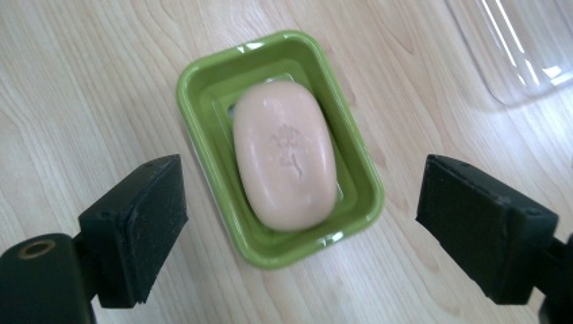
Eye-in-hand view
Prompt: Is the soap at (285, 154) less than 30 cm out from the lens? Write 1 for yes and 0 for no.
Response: 1

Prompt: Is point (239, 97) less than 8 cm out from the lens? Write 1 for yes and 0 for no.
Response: 0

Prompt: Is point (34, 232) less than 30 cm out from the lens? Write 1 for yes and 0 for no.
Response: 1

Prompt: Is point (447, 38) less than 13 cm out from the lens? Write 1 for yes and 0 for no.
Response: 0

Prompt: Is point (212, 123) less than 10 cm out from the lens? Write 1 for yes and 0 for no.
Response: 0

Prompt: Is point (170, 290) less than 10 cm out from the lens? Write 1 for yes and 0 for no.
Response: 0

